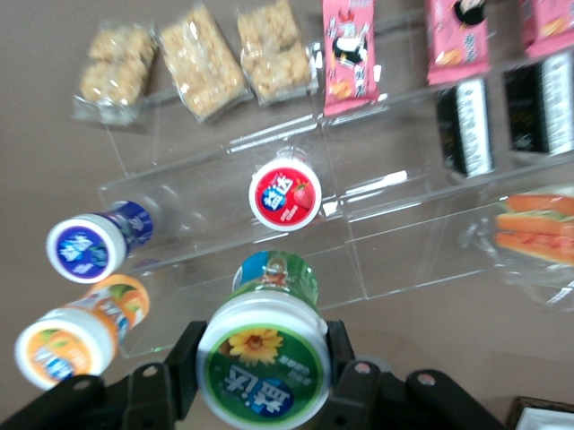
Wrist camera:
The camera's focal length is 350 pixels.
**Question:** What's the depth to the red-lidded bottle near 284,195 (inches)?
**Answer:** 10.2 inches

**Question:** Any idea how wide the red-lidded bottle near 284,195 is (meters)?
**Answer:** 0.054 meters

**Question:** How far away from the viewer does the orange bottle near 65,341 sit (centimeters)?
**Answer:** 22.0 centimeters

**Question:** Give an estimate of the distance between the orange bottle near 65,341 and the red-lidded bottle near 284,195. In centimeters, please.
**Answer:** 17.5 centimeters

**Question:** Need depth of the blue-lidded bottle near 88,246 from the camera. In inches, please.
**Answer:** 10.7 inches

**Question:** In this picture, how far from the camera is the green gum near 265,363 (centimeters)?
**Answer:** 12.7 centimeters

